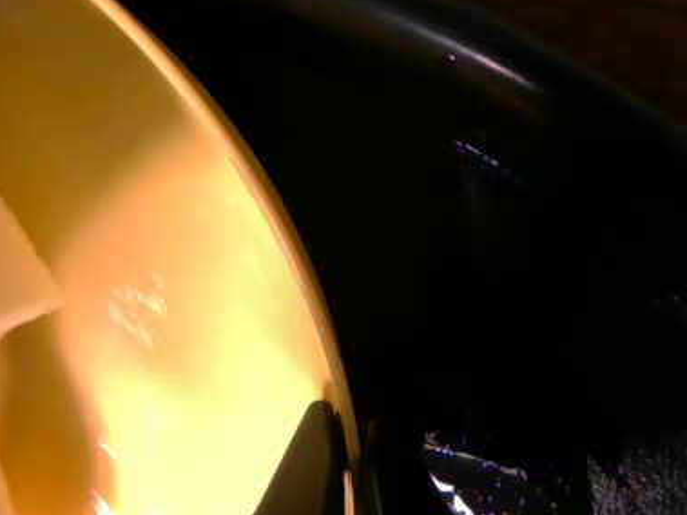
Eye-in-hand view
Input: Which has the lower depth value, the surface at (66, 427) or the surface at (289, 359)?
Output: the surface at (289, 359)
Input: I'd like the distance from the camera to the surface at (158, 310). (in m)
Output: 0.107 m
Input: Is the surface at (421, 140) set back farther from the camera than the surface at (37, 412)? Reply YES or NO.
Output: NO
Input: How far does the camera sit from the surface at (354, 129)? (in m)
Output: 0.090 m
